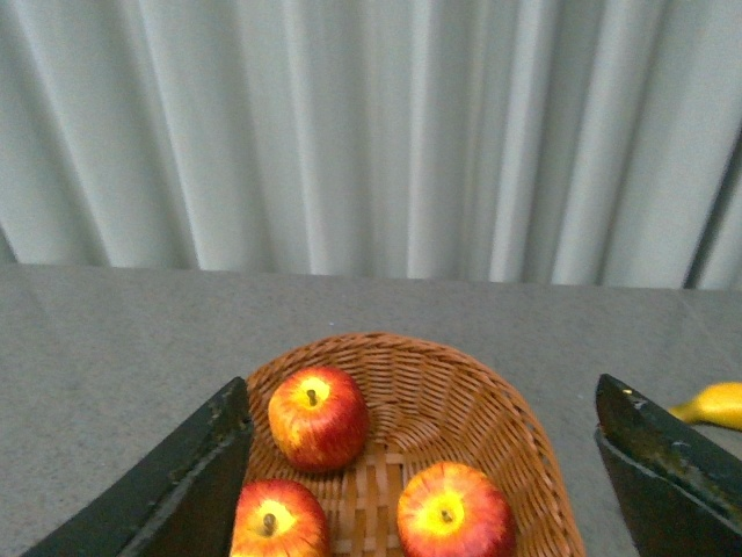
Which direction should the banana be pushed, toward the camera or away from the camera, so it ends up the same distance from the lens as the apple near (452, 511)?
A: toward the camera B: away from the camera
A

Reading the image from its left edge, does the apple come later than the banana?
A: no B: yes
A

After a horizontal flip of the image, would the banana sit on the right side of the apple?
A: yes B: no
B

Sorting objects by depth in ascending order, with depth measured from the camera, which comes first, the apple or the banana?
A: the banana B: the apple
B

